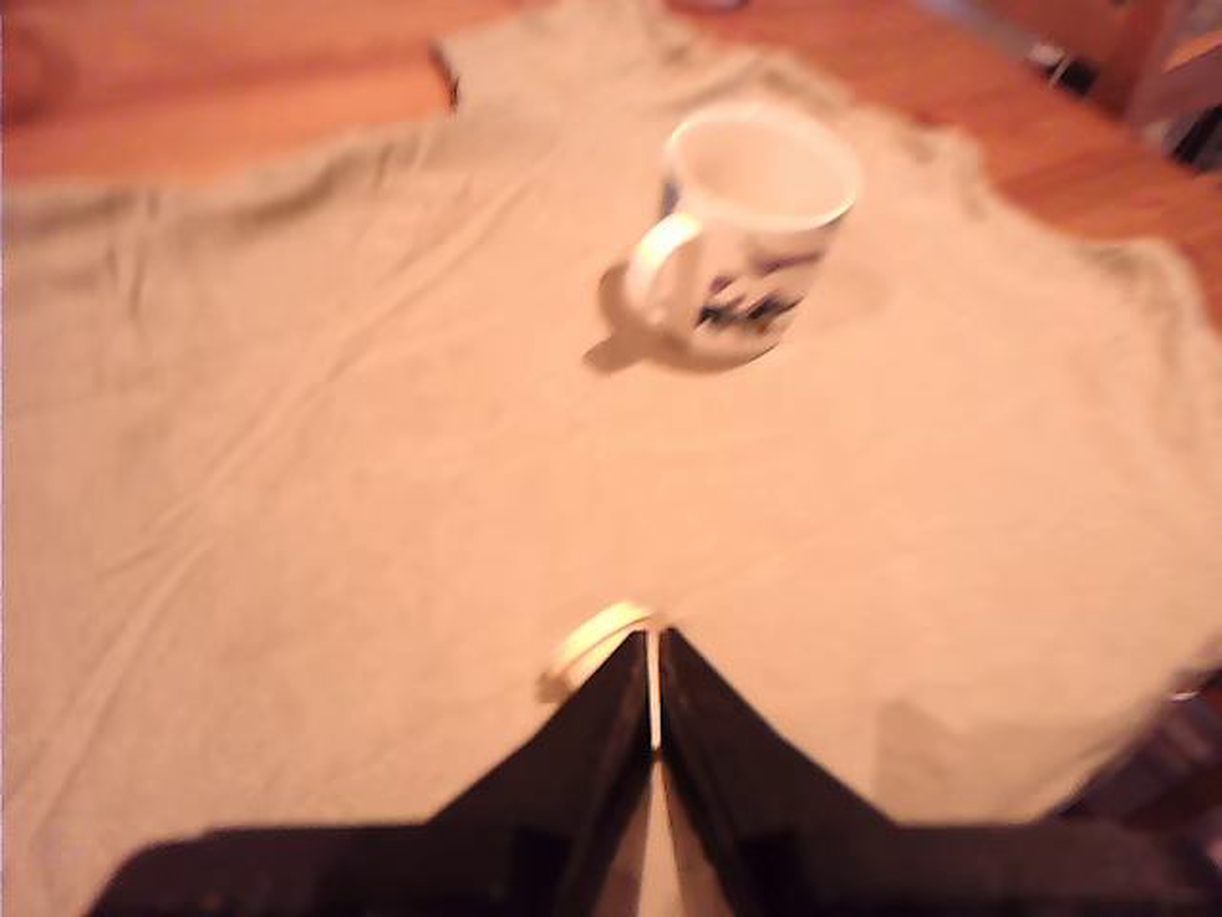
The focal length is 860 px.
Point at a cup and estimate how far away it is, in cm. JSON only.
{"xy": [760, 186], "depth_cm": 40.4}
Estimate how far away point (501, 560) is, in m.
0.31
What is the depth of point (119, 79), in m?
0.47
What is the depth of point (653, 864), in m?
0.26
